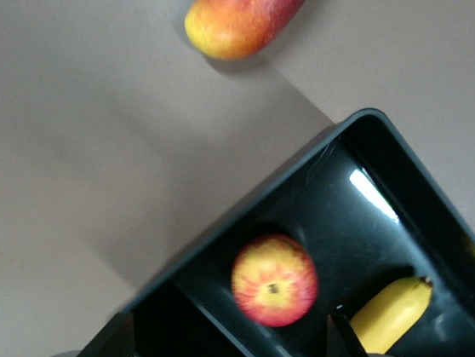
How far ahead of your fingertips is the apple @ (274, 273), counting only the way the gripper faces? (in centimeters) 9.2 centimeters
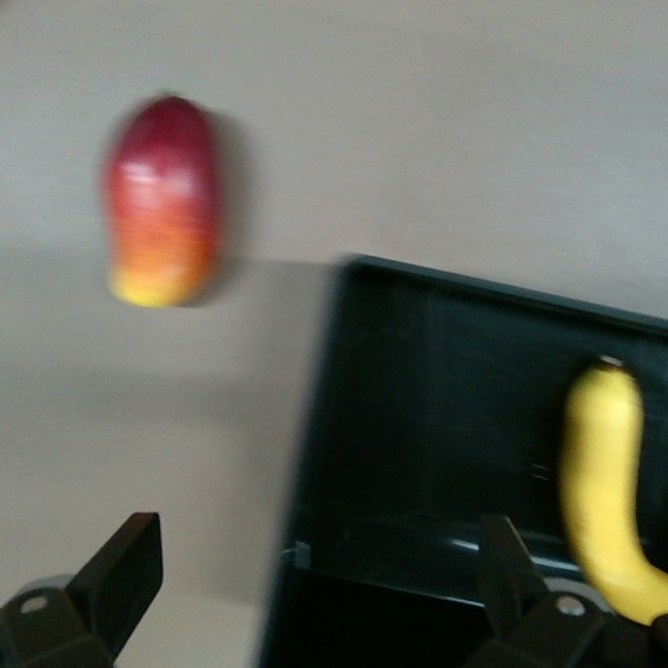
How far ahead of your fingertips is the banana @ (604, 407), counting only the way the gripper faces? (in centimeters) 16.1 centimeters
